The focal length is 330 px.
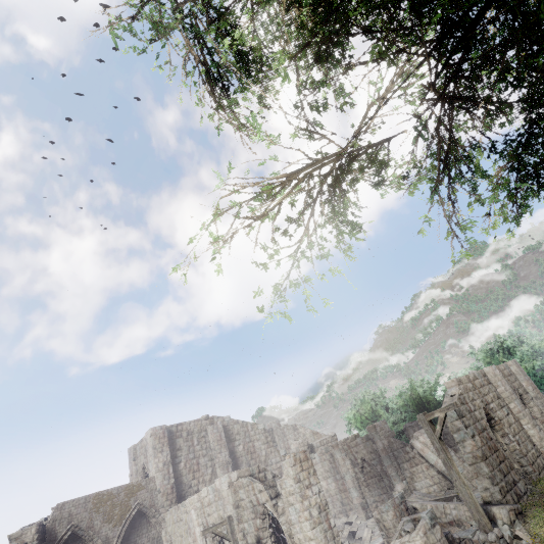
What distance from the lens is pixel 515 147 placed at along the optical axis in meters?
3.05

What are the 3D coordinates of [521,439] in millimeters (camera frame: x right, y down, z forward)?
(14118, 9503, 17783)

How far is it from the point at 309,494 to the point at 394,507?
5141mm

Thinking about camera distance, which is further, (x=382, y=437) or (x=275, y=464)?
(x=275, y=464)

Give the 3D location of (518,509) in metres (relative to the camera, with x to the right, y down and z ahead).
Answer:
(9.89, 9.53, 12.49)

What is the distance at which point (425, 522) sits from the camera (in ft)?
33.2

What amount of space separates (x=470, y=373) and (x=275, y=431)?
97.2 ft

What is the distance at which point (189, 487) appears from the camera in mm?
25367

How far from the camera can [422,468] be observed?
23.5 metres

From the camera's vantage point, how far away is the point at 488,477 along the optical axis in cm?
1414

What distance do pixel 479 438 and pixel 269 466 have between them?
67.0ft

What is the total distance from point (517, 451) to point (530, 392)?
8013 millimetres

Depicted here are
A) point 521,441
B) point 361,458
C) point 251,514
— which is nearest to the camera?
point 251,514

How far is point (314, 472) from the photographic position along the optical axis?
14.4 metres

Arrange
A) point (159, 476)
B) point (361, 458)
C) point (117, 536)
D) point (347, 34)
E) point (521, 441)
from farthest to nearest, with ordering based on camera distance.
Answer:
point (361, 458)
point (159, 476)
point (117, 536)
point (521, 441)
point (347, 34)

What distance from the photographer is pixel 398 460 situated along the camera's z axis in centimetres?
2491

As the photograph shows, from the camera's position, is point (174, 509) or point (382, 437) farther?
point (382, 437)

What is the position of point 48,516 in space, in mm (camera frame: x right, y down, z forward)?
(-13679, 15099, 20128)

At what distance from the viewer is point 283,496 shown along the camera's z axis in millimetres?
14136

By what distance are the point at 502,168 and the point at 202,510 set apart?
920 inches

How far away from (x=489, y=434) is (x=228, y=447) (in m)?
21.1

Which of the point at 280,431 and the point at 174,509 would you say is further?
the point at 280,431

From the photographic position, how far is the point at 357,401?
46.7m
